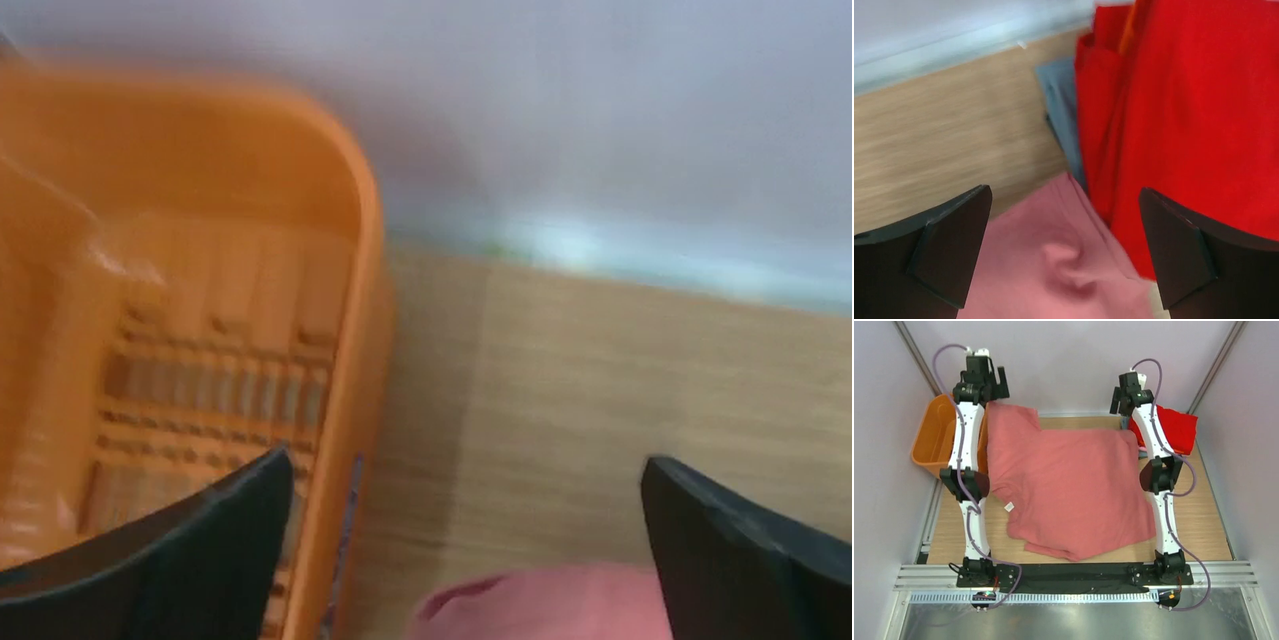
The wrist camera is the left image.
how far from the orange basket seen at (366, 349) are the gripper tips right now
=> 15.6 centimeters
